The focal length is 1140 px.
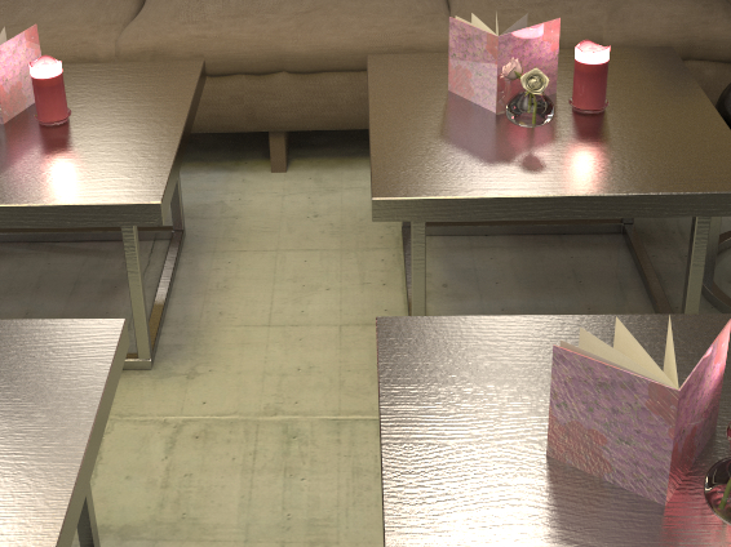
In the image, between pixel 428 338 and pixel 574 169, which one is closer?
pixel 428 338

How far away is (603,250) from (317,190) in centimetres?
70

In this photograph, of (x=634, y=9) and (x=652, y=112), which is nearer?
(x=652, y=112)

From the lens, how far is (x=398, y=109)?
2.25 metres

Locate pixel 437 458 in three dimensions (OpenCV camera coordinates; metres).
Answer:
(0.08, 0.22, 1.40)

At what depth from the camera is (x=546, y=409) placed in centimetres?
148

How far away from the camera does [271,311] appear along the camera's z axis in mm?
2391

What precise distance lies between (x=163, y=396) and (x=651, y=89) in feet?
3.70

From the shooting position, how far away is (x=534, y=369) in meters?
1.55

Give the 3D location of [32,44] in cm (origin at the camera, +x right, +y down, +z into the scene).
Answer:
(-68, -47, 227)

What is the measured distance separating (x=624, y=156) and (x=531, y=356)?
24.7 inches

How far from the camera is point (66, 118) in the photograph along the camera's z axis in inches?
87.5

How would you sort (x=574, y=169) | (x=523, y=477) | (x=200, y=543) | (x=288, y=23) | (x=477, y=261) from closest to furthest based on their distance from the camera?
(x=523, y=477) → (x=200, y=543) → (x=574, y=169) → (x=477, y=261) → (x=288, y=23)

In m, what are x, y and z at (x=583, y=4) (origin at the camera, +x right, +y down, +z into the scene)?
(0.53, -0.65, 2.76)

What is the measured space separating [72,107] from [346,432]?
866 mm

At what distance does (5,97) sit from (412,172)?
0.85m

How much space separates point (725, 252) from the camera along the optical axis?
2568mm

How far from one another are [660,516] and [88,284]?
4.93 ft

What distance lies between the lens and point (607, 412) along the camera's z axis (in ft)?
4.35

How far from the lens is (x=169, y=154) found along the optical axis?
2.10 m

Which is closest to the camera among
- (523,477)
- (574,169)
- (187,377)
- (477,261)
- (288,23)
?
(523,477)

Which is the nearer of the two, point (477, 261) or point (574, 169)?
point (574, 169)

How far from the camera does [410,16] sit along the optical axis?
2.74 metres
